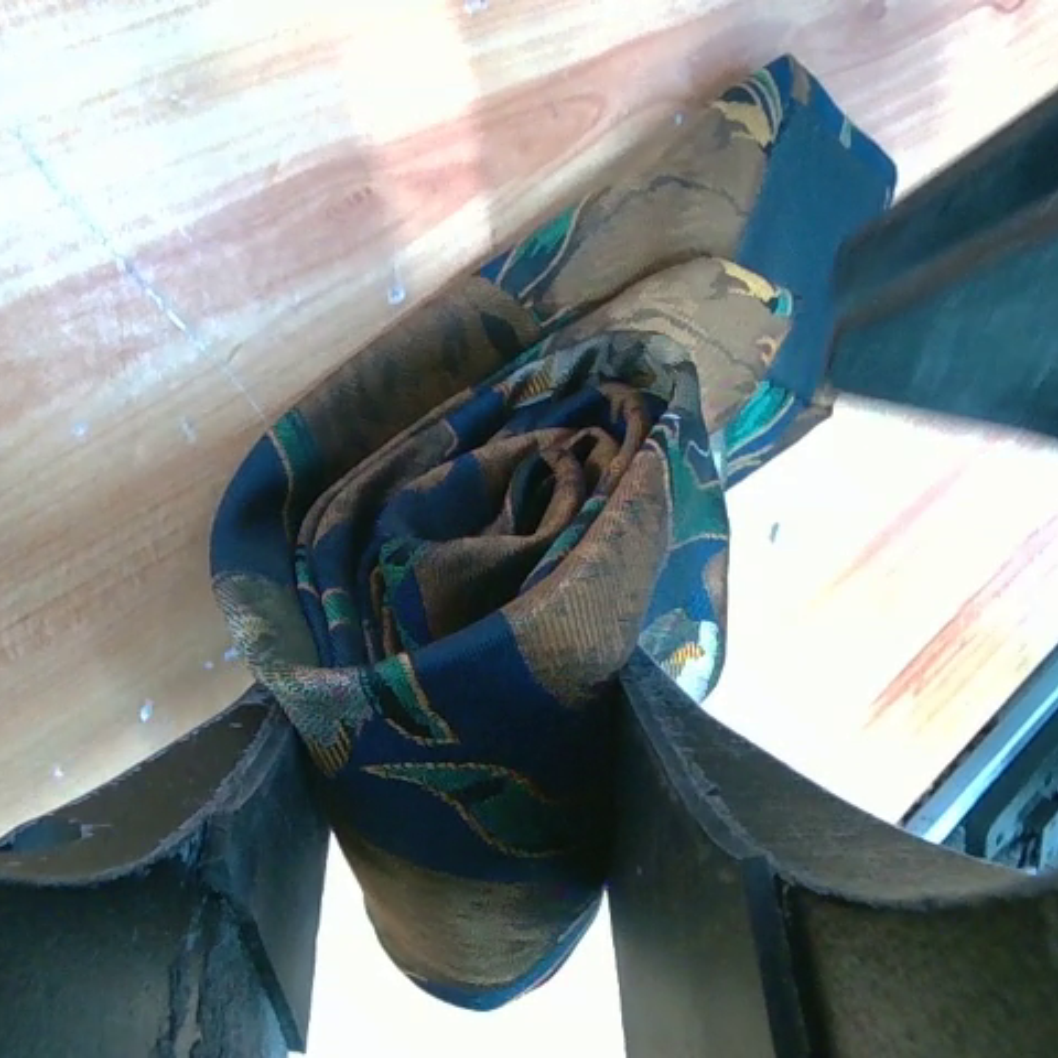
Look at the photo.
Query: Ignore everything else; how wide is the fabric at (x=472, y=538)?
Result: 2.7 in
